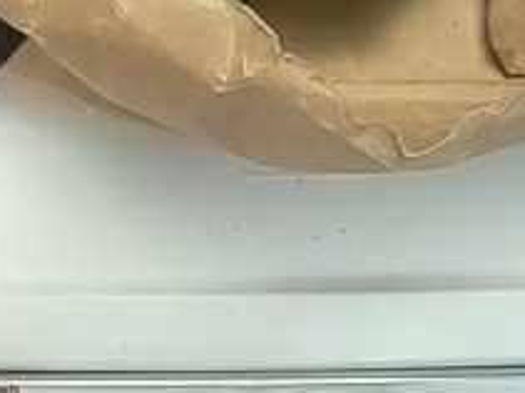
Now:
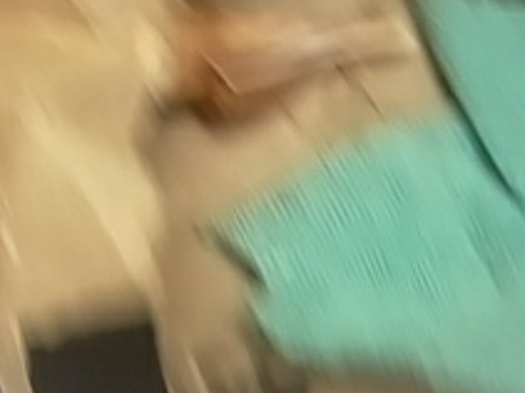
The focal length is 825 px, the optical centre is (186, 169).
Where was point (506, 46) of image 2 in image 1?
out of view
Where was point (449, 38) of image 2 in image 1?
out of view
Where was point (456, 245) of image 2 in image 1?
out of view
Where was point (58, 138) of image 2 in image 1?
out of view
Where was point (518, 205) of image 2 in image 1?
out of view
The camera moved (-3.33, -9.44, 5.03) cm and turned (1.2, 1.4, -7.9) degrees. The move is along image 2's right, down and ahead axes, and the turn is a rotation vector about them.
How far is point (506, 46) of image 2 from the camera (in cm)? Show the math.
Same point in image 1: out of view, so can't triangulate
Depth by eye ≈ 23.3 cm
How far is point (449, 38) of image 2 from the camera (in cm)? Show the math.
Same point in image 1: out of view, so can't triangulate
Depth by eye ≈ 23.4 cm
